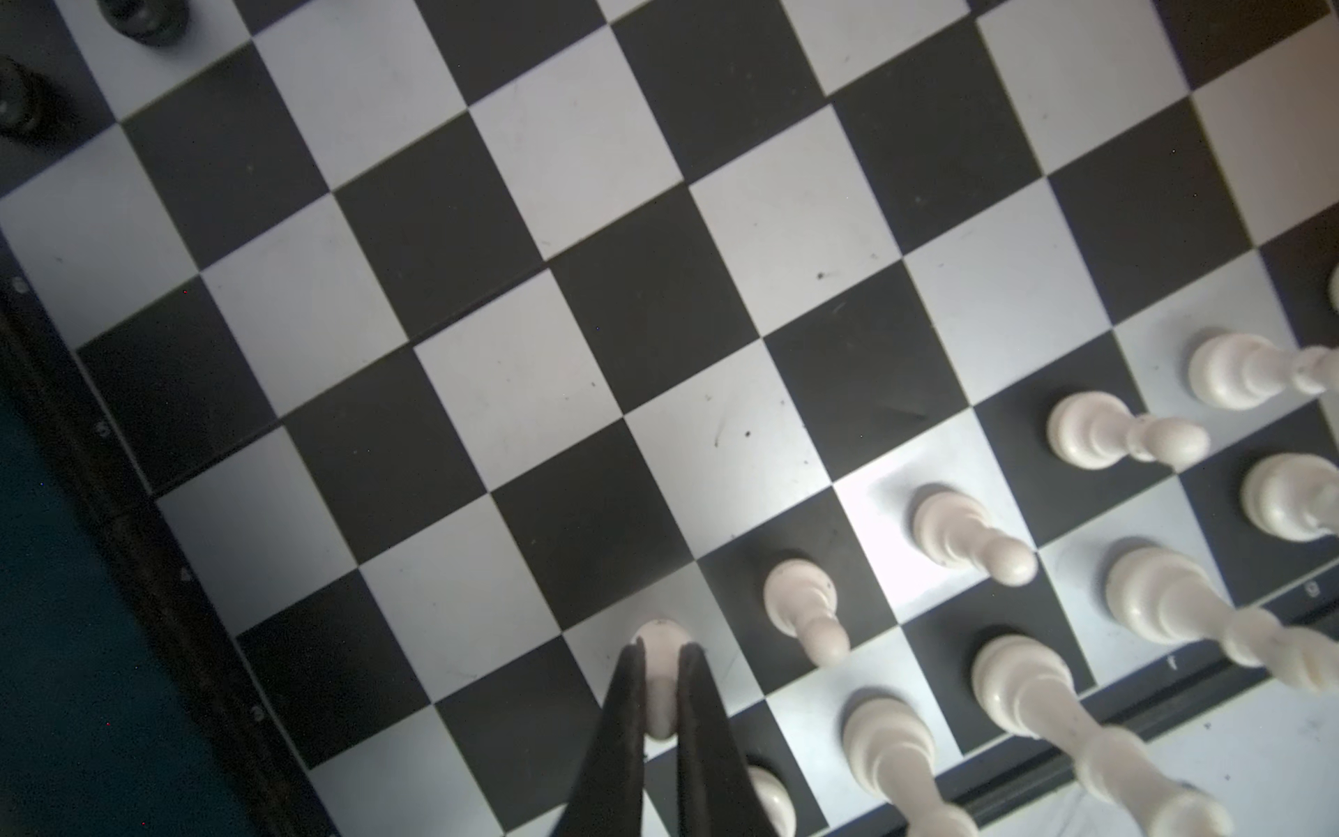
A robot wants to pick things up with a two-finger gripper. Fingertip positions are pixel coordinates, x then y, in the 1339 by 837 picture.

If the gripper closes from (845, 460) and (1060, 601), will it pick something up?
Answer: Yes

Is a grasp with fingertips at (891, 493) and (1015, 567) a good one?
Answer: Yes

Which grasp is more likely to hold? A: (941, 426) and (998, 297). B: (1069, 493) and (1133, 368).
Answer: B

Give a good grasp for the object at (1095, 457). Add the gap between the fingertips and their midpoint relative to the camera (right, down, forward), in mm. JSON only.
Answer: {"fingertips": [[1080, 515], [1105, 345]], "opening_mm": 35, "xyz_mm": [93, 5, 102]}

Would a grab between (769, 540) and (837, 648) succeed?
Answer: Yes

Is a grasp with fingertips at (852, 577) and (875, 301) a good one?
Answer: No

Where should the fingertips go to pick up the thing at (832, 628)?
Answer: [[749, 484], [849, 711]]

